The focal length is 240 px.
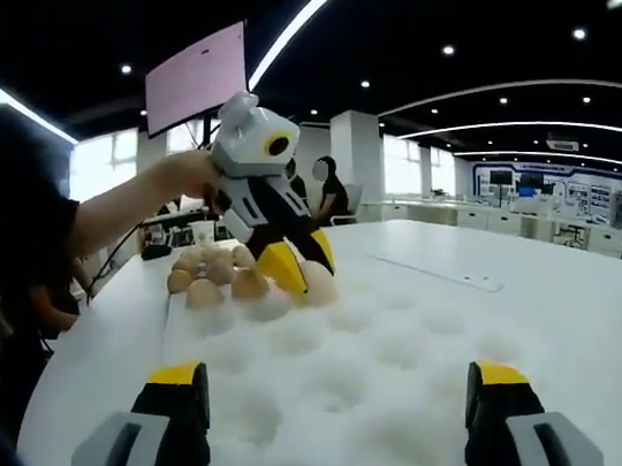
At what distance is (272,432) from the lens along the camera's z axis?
8.2 cm

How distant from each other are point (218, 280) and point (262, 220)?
11.4cm

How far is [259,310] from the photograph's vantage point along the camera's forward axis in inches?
8.34

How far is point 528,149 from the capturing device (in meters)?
4.32

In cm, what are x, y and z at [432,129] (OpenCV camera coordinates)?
(278.5, -253.4, 488.3)

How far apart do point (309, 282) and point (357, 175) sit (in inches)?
174.45

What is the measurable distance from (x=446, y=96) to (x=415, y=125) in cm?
178.3

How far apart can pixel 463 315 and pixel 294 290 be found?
0.15m

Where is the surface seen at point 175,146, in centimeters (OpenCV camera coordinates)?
(-279.2, -180.5, 422.1)

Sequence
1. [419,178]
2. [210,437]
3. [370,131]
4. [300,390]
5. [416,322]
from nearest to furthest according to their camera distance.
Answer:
1. [210,437]
2. [300,390]
3. [416,322]
4. [370,131]
5. [419,178]

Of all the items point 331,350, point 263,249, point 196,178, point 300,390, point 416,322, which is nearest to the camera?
point 300,390

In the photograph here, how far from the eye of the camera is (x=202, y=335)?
16.7 cm

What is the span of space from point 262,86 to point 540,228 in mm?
4566

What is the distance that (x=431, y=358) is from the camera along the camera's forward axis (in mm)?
123

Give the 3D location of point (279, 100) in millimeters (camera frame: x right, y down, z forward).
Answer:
(-651, -2527, 4133)

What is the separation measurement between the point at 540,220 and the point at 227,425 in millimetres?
2828

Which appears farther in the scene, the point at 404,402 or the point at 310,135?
the point at 310,135

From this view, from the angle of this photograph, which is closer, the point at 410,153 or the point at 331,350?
the point at 331,350

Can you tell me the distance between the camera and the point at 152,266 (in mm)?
531

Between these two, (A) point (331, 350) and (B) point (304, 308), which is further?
(B) point (304, 308)

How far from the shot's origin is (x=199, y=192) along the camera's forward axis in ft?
0.88

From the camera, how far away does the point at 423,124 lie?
490.6 centimetres

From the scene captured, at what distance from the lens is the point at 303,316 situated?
0.643 feet
